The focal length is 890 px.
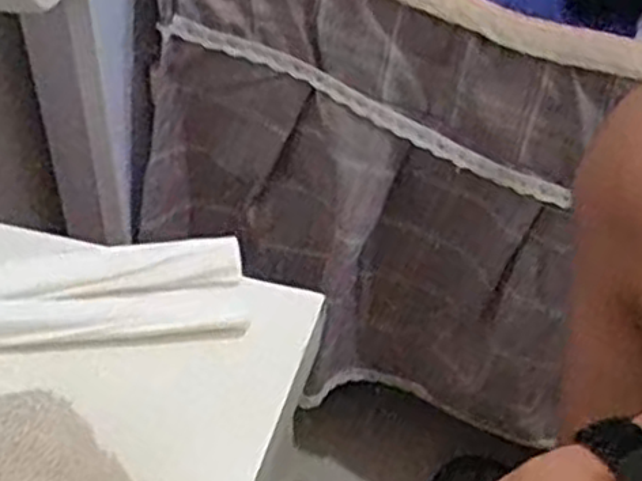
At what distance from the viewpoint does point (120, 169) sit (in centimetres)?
65.9

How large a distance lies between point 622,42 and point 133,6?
321mm

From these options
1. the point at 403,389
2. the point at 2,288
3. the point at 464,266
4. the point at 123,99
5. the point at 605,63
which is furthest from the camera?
the point at 403,389

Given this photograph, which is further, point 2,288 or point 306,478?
point 306,478

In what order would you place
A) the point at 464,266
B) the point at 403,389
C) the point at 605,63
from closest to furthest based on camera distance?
1. the point at 605,63
2. the point at 464,266
3. the point at 403,389

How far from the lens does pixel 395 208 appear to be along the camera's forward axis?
686 millimetres

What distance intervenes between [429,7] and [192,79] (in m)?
0.179

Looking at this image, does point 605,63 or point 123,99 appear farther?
point 123,99

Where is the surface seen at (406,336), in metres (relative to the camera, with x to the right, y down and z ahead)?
(0.075, 0.084, 0.770)

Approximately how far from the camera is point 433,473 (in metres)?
0.858

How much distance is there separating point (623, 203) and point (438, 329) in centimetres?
31.6

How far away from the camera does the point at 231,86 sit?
2.112ft

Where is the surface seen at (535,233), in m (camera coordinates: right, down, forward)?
(0.158, -0.006, 0.648)

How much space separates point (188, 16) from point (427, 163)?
19.3cm

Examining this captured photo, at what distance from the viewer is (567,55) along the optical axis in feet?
1.875

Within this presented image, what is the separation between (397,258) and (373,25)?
203 mm

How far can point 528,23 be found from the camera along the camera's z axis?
1.896ft

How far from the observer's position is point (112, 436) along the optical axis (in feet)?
1.283

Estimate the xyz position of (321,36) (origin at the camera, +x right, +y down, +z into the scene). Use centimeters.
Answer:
(0.1, -13.9, 61.0)

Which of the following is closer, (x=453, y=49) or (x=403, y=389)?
(x=453, y=49)

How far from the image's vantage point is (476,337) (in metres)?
0.745

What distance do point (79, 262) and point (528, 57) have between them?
327mm

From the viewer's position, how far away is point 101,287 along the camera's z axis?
0.388 meters
